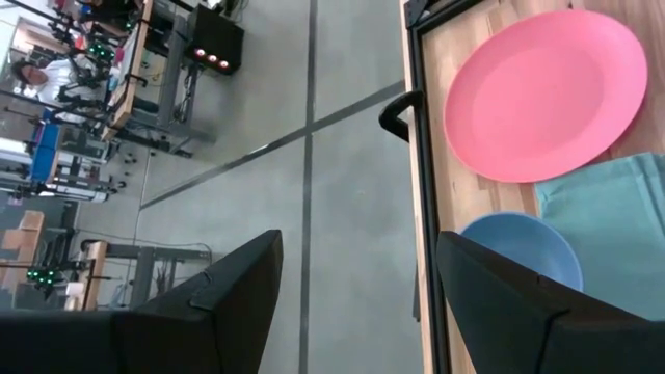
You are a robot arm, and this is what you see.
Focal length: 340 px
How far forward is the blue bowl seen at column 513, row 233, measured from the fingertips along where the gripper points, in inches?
11

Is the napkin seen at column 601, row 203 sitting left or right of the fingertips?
right

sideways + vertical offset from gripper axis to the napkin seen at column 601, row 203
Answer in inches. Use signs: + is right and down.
+12, +4

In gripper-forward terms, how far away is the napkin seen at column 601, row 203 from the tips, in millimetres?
273

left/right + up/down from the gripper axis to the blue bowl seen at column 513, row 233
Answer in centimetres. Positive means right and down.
+22, +14

